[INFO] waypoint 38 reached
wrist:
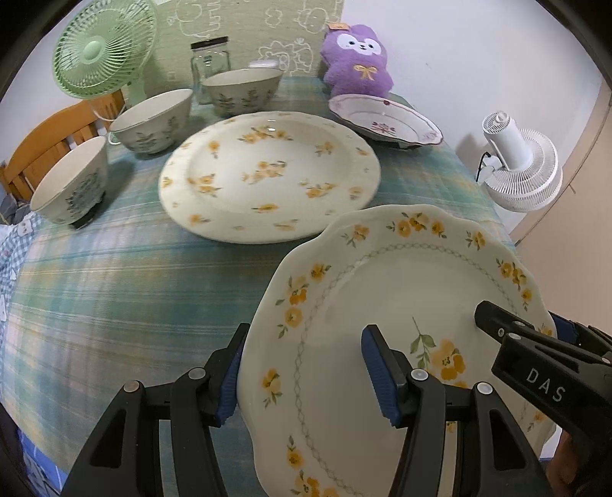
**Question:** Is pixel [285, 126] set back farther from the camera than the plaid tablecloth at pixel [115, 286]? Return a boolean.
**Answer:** True

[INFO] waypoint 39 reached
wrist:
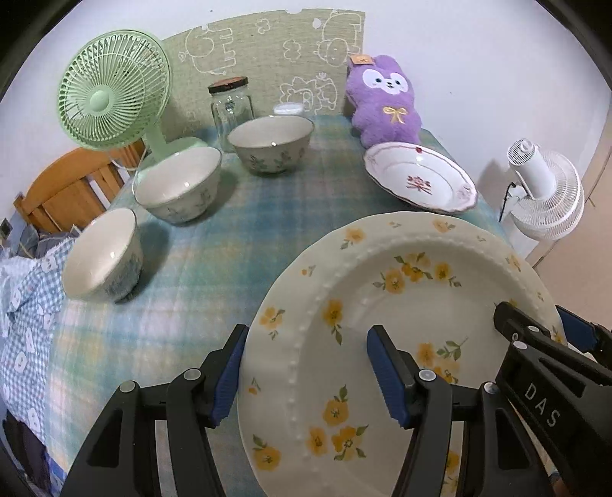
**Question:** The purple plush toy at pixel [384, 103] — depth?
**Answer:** 32.3 centimeters.

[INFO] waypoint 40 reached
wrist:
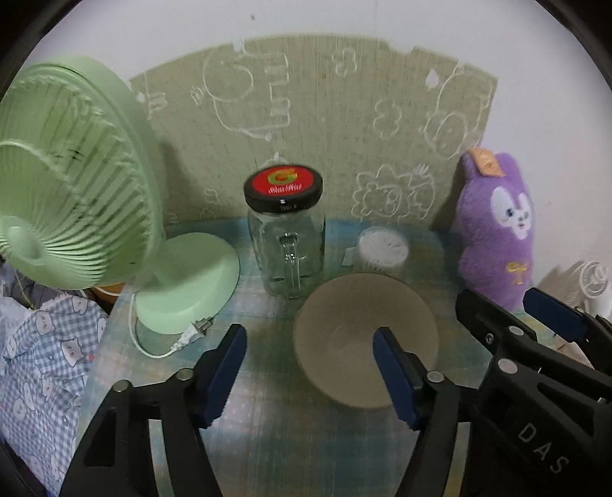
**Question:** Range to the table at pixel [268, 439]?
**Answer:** 17.8 centimeters.

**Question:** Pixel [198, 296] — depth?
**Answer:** 26.5 centimeters.

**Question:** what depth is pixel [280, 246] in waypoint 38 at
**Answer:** 18.3 centimeters.

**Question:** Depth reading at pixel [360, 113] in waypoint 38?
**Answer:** 31.8 centimeters.

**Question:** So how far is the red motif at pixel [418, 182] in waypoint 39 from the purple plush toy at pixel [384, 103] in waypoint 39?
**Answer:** 16.0 centimeters.

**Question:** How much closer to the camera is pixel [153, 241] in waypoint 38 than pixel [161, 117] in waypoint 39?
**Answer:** 22.9 centimeters.

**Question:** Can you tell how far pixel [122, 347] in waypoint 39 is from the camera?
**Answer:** 19.1 centimeters.

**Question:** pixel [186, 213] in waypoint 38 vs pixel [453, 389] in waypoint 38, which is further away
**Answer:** Pixel [186, 213] in waypoint 38.

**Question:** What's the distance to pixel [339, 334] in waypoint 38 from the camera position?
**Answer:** 12.0 centimeters.

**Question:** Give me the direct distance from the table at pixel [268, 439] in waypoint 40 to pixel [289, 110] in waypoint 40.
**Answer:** 35.8 centimeters.

